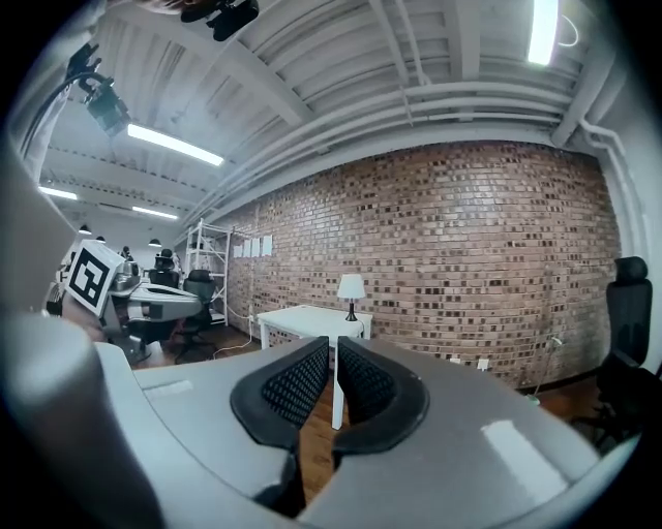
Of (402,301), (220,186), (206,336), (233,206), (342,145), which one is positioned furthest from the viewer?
(233,206)

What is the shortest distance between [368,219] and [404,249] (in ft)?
1.47

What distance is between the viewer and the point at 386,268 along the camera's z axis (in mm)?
1347

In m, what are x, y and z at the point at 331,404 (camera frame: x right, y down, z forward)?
(-0.015, 1.220, 1.042)

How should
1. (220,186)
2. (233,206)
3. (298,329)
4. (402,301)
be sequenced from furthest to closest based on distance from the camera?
(233,206) → (220,186) → (402,301) → (298,329)

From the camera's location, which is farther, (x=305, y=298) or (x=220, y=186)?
(x=220, y=186)

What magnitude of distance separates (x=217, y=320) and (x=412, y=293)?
325.8 centimetres

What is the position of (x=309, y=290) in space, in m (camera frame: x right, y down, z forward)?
(-0.264, 0.344, 1.723)

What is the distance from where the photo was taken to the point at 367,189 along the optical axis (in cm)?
148.7

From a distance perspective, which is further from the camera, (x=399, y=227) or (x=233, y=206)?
(x=233, y=206)

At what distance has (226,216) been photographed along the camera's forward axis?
117.92 inches

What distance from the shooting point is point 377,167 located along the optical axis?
4.772 ft

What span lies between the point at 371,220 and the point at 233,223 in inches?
107.59

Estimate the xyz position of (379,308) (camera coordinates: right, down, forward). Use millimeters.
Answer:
(412, 435, 1345)

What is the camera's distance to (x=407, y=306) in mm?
1233

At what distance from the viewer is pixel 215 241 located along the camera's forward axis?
10.107ft

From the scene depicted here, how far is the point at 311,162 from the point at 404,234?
1.53m

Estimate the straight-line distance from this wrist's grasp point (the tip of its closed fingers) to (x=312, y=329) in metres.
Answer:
0.98

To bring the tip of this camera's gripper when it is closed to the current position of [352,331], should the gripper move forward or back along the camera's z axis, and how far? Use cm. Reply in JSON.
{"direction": "forward", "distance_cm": 85.6}

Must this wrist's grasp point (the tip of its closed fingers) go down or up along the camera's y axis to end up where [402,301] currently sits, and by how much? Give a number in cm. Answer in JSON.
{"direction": "down", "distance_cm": 29.9}

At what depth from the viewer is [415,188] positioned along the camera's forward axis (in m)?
1.26

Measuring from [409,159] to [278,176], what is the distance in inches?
72.77

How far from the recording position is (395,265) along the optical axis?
4.303 ft

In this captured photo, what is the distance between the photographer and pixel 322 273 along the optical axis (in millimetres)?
1664

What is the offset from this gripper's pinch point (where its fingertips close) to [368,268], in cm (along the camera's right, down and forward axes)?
(33.5, 2.0, 131.9)

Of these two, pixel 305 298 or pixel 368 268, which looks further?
pixel 305 298

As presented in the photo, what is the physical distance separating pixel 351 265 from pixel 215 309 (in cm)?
324.7
